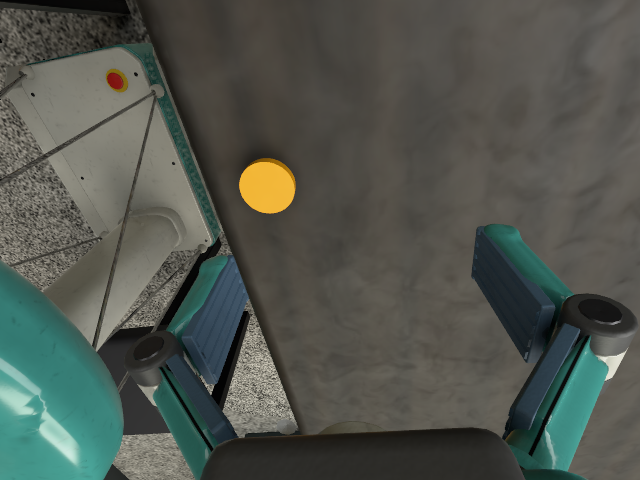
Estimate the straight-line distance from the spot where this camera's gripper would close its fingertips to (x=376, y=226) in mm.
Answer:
130

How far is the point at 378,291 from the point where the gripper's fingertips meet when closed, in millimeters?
170

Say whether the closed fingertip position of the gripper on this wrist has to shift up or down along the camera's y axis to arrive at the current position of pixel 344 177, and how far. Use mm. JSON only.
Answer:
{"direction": "up", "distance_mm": 56}

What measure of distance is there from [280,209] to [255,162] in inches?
1.52

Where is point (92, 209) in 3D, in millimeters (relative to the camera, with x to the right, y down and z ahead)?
(-684, -92, 970)

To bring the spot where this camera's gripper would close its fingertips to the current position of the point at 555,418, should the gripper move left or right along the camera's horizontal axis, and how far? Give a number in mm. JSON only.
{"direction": "right", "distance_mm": 35}

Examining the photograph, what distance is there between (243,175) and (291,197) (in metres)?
0.037

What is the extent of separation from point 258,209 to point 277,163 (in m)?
0.039

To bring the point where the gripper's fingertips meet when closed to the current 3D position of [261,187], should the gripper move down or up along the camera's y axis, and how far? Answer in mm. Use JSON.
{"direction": "up", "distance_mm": 48}

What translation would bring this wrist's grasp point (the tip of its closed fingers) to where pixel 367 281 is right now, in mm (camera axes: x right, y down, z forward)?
(29, 27, 155)

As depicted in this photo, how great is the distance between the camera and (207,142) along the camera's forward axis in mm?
228

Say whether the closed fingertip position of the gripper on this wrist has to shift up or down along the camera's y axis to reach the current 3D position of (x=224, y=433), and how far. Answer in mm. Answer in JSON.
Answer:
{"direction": "down", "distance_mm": 34}

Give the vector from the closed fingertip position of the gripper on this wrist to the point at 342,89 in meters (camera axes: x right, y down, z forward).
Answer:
(0.001, -0.106, 0.071)

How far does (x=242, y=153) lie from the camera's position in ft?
0.759

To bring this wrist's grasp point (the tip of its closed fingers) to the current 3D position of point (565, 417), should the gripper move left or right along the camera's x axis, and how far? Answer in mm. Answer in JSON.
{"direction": "right", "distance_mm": 38}

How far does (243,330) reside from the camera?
1311 mm

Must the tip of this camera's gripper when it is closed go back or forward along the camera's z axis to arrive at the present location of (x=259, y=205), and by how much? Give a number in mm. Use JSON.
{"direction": "forward", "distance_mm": 106}

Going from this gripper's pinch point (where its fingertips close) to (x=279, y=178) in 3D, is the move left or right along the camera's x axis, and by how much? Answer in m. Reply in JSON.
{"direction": "left", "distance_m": 0.042}

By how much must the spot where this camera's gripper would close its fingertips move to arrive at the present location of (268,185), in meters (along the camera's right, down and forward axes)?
(-0.051, -0.049, 0.097)

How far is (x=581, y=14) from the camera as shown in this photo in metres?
0.181
